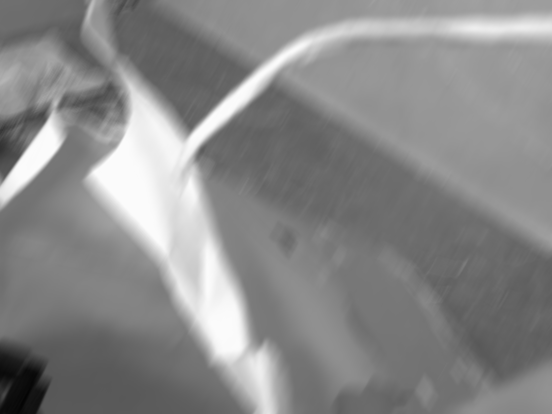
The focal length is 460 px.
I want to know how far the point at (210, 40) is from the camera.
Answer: 28.2 inches
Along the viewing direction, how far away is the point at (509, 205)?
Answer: 21.5 inches
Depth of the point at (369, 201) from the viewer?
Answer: 20.2 inches
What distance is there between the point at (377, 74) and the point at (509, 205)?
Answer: 8.8 inches
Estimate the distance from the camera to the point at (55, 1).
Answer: 29.3 inches
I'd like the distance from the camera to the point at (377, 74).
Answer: 23.5 inches
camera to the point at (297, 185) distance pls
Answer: 20.2 inches
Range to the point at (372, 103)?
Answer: 24.3 inches
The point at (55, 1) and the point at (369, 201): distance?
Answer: 22.9 inches
